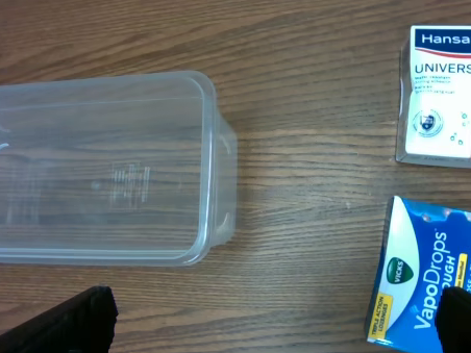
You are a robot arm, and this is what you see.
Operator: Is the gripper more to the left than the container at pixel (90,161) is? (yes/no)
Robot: no
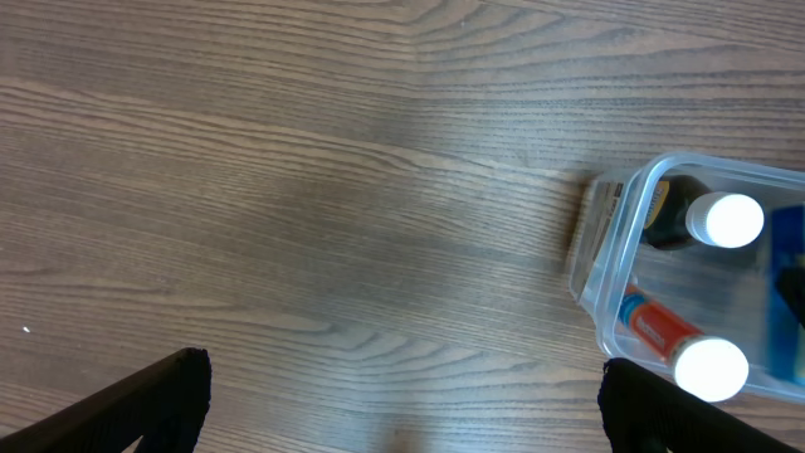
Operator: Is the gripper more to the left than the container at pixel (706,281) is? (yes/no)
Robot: yes
